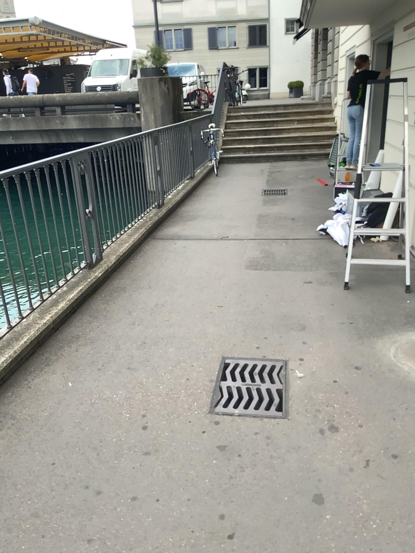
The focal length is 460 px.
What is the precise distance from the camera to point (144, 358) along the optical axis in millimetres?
2867

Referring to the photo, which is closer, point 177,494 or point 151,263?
point 177,494

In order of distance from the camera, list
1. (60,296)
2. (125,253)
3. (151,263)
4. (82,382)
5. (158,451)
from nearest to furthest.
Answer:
(158,451)
(82,382)
(60,296)
(151,263)
(125,253)

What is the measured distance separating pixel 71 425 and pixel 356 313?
2.08 metres

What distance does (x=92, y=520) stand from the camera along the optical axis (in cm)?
177

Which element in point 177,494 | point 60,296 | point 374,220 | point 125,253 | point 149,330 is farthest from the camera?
point 125,253

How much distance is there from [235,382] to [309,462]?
0.70 metres

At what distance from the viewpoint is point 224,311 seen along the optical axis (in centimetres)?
345

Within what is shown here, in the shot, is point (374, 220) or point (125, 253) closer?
point (374, 220)

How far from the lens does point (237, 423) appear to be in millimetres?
2279

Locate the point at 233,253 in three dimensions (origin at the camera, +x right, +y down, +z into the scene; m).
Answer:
(0.27, -0.18, 4.66)

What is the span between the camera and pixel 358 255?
161 inches

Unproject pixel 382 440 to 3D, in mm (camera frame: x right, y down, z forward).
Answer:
(808, 782, 2100)

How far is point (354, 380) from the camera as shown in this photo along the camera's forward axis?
8.37 feet

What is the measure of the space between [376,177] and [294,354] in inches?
68.1

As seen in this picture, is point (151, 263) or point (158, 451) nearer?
point (158, 451)

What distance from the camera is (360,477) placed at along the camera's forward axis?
1902 millimetres

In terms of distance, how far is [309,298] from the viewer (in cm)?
359

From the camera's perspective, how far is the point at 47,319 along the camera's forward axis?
3133mm

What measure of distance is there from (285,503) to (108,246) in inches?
128

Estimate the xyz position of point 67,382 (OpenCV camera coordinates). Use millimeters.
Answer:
(-807, 647, 2645)

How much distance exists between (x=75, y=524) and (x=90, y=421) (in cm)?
62

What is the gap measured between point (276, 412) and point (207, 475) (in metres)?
0.54
